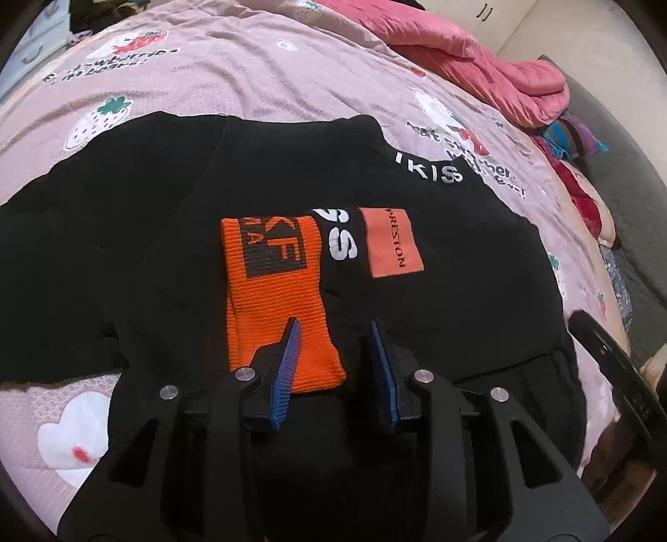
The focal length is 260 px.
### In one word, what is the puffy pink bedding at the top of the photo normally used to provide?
Warmth

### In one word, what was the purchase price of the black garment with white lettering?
Unknown

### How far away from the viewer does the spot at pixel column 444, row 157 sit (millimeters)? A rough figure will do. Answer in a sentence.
From the lens, the spot at pixel column 444, row 157 is about 272mm away.

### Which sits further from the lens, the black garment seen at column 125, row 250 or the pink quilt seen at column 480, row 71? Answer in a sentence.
Comparing the pink quilt seen at column 480, row 71 with the black garment seen at column 125, row 250, the object at greater depth is the pink quilt.

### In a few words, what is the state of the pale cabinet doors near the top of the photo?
They are shut.

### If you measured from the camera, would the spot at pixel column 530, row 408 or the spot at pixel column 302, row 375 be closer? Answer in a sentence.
Of the two, the spot at pixel column 530, row 408 and the spot at pixel column 302, row 375, the one nearest the camera is the spot at pixel column 302, row 375.

